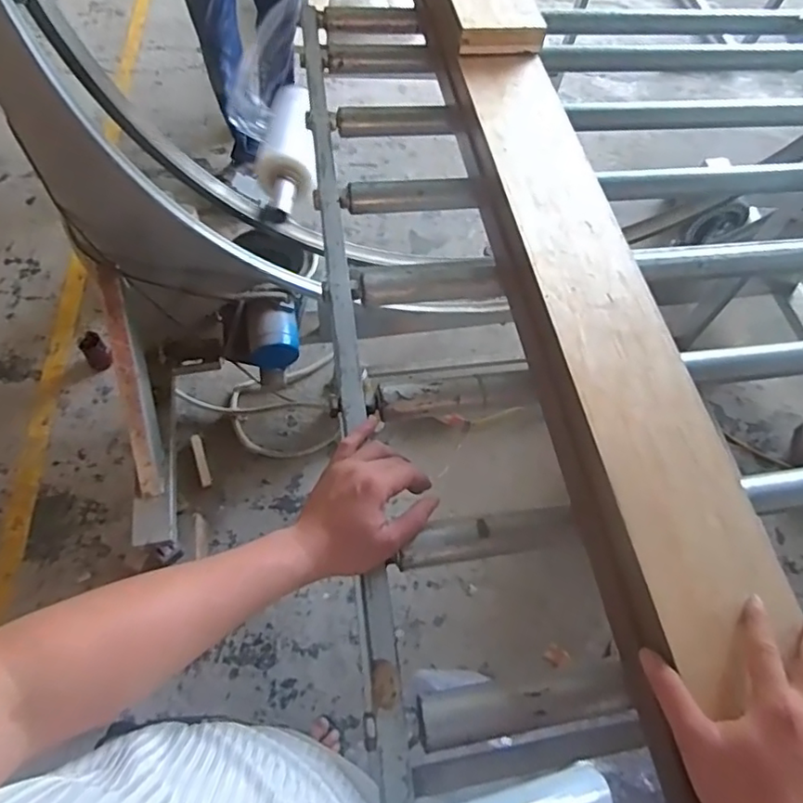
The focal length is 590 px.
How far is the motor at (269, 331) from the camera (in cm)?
129.7
